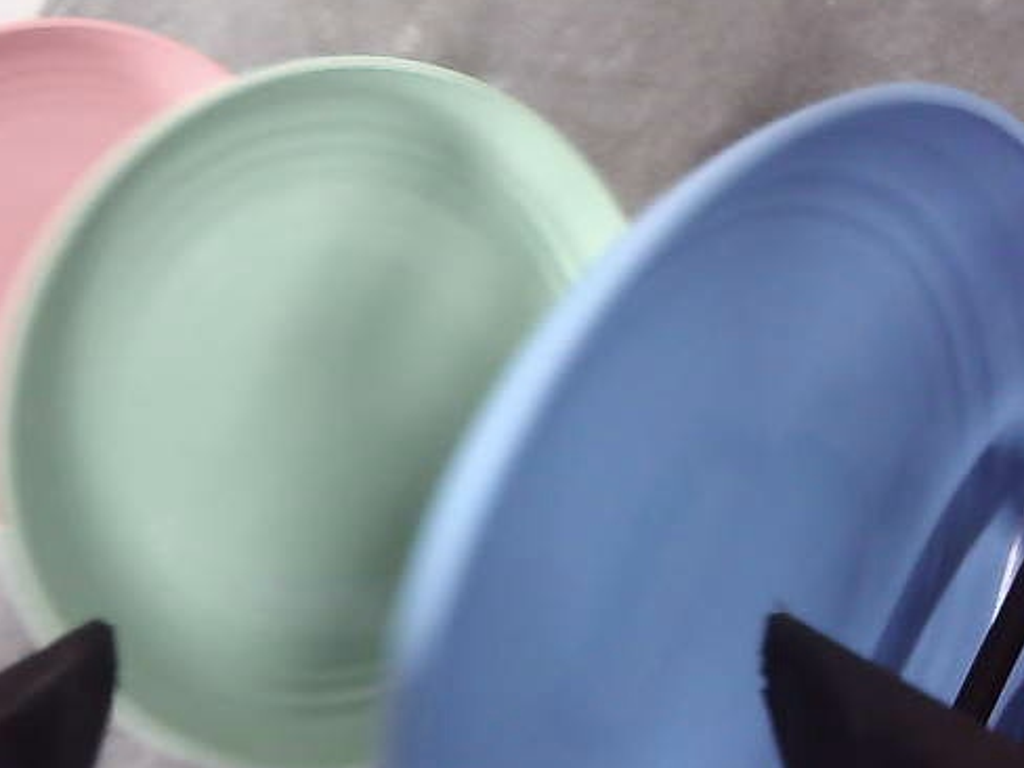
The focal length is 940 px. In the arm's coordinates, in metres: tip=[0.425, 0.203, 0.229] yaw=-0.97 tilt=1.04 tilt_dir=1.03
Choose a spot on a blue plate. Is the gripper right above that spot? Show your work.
Blue plate: pixel (808, 397)
Going straight down, the gripper lands at: (444, 648)
Offset right in the picture ≈ 0.038 m
Offset up in the picture ≈ 0.060 m
Picture right, in the arm's axes = (cos(yaw), sin(yaw)) = (cos(-0.97), sin(-0.97)) = (0.565, -0.825)
Picture up, in the arm's axes = (-sin(yaw), cos(yaw)) = (0.825, 0.565)
Move = offset right * picture right + offset up * picture up = 0.038 * (0.565, -0.825) + 0.060 * (0.825, 0.565) = (0.071, 0.003) m
Target = tip + move = (0.425, 0.203) + (0.071, 0.003) = (0.496, 0.206) m
Distance to move = sqrt(0.071^2 + 0.003^2) = 0.071 m
Lined up (within 0.02 m)? 0.071 >= 0.02, so no
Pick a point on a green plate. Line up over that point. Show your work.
Green plate: pixel (273, 309)
Going straight down, the gripper lands at: (444, 648)
Offset right in the picture ≈ -0.089 m
Offset up in the picture ≈ 0.121 m
Picture right, in the arm's axes = (cos(yaw), sin(yaw)) = (cos(-0.97), sin(-0.97)) = (0.565, -0.825)
Picture up, in the arm's axes = (-sin(yaw), cos(yaw)) = (0.825, 0.565)
Move = offset right * picture right + offset up * picture up = -0.089 * (0.565, -0.825) + 0.121 * (0.825, 0.565) = (0.050, 0.142) m
Target = tip + move = (0.425, 0.203) + (0.050, 0.142) = (0.475, 0.345) m
Distance to move = sqrt(0.050^2 + 0.142^2) = 0.151 m
Lined up before moving (within 0.02 m)? 0.151 >= 0.02, so no
